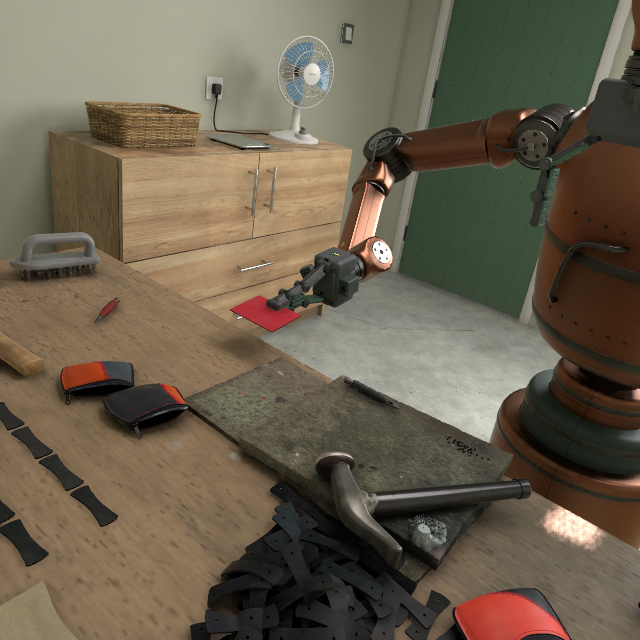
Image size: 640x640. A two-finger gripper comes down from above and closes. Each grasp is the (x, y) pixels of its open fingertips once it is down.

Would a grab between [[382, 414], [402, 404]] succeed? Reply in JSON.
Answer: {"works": false, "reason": "off_balance"}

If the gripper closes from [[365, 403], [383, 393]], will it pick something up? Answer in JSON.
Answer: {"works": true}

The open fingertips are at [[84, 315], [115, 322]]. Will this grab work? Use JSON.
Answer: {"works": true}

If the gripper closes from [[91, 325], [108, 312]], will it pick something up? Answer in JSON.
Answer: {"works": false, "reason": "finger_hits_object"}

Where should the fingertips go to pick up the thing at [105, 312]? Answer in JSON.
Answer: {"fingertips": [[98, 308], [121, 311]]}

